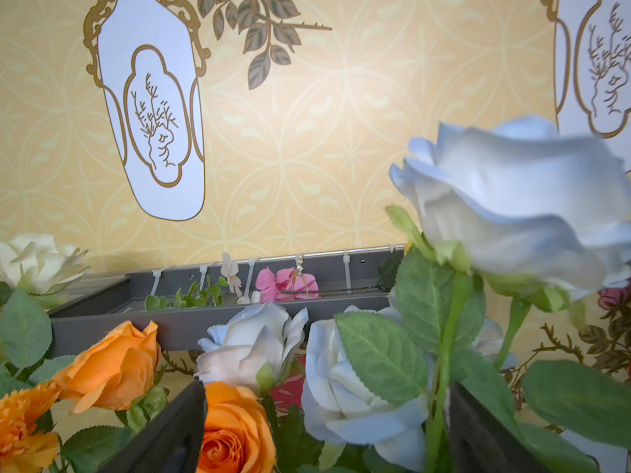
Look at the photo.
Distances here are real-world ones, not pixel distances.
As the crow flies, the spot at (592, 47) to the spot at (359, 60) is 27.2 cm.
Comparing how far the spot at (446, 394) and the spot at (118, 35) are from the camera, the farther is the spot at (118, 35).
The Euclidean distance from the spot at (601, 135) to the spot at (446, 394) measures 43.2 cm.
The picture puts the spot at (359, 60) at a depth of 34.4 cm.
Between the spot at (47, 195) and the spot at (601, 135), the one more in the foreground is the spot at (601, 135).
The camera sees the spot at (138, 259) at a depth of 40.7 cm.
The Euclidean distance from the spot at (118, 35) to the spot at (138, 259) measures 27.2 cm.
